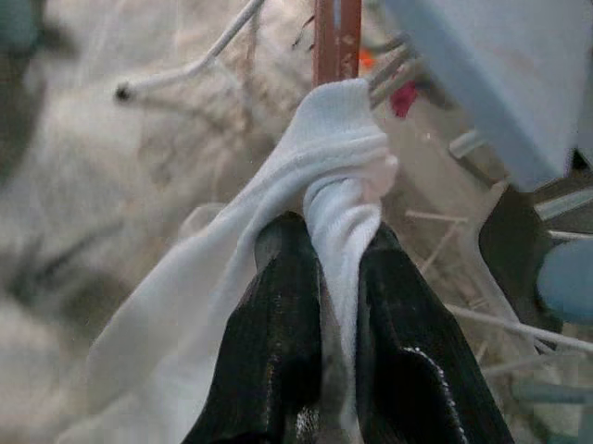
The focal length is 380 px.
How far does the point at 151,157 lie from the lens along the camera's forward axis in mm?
931

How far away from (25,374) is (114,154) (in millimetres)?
484

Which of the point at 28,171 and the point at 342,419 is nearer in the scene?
the point at 342,419

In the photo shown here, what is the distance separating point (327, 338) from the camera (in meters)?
0.07

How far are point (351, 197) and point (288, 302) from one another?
0.03 metres

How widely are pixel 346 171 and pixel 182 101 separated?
104.7 cm

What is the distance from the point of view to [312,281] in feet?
0.21

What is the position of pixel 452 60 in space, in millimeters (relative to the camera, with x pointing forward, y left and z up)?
(391, -163, 165)

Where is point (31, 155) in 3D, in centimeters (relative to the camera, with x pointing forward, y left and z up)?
(82.1, 57.8, 13.7)

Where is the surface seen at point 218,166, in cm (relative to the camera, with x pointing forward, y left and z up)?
(101.4, 20.9, 14.1)

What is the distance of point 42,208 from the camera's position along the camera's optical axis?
79.7 cm

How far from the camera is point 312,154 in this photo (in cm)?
8.4

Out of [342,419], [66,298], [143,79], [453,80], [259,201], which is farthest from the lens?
[143,79]

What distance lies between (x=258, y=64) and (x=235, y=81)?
0.412 feet

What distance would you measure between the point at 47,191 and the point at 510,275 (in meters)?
1.04

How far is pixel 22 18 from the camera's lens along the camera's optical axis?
82.9cm

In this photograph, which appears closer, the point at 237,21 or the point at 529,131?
the point at 529,131

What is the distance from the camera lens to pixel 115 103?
0.93m

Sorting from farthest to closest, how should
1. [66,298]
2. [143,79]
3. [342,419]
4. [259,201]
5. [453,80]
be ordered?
1. [143,79]
2. [66,298]
3. [453,80]
4. [259,201]
5. [342,419]

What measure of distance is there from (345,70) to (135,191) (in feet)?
2.88

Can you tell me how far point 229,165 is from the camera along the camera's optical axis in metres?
1.03

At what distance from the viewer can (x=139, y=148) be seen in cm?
92.4

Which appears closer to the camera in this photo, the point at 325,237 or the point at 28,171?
the point at 325,237
